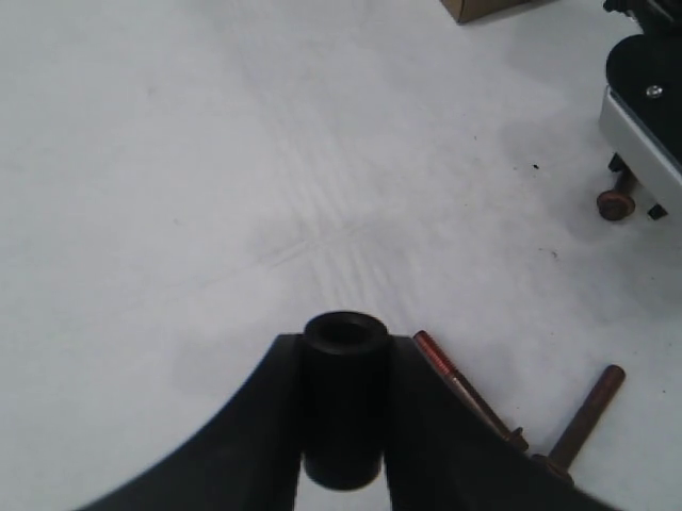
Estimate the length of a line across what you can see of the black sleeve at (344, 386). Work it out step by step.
Real span ~ 3.8 cm
Opposite edges: (336, 490), (350, 311)
Apparent span = sqrt((350 - 336)**2 + (490 - 311)**2) = 180 px
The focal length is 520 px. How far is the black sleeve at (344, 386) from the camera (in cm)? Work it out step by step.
Distance from the camera = focal length * real span / apparent span = 520 * 3.8 / 180 = 11.0 cm
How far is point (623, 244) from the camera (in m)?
0.31
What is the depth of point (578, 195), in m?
0.33
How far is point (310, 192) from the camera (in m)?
0.33
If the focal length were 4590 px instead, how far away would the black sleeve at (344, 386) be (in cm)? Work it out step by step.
Distance from the camera = focal length * real span / apparent span = 4590 * 3.8 / 180 = 96.9 cm
